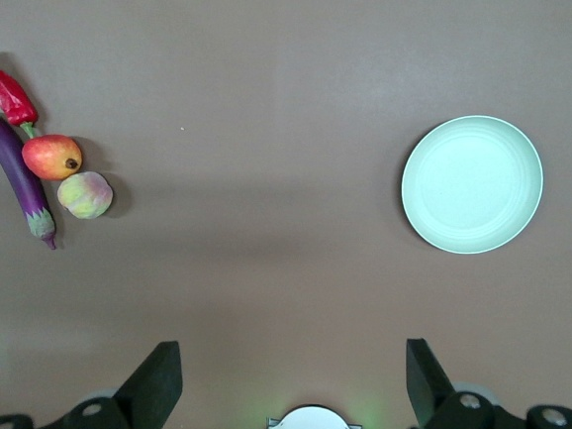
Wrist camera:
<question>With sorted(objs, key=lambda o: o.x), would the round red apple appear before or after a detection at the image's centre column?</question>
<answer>before</answer>
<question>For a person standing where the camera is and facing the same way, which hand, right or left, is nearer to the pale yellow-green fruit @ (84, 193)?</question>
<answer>left</answer>
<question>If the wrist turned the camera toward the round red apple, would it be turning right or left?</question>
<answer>left</answer>
